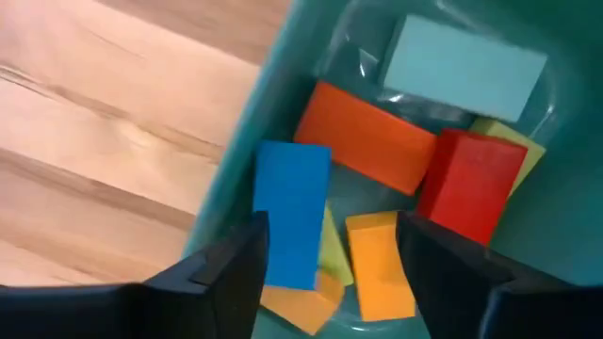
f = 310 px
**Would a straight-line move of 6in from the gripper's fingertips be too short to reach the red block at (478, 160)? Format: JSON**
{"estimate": false}

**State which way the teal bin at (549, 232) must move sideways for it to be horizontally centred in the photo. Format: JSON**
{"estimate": "left"}

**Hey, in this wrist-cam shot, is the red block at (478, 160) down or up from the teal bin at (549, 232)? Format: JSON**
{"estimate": "up"}

